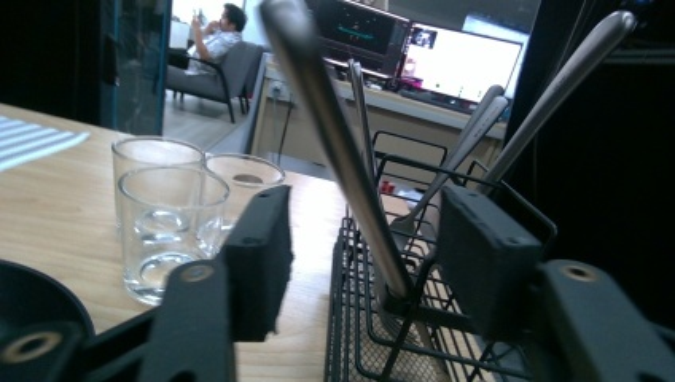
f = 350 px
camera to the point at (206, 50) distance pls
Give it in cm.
roughly 311.2 centimeters
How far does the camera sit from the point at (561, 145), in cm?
roughly 122.8 centimeters
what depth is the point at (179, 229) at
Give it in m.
roughly 0.230 meters
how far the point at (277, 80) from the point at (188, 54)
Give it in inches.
roughly 78.9 inches
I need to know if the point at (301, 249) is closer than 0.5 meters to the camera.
yes
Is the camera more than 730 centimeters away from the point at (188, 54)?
no
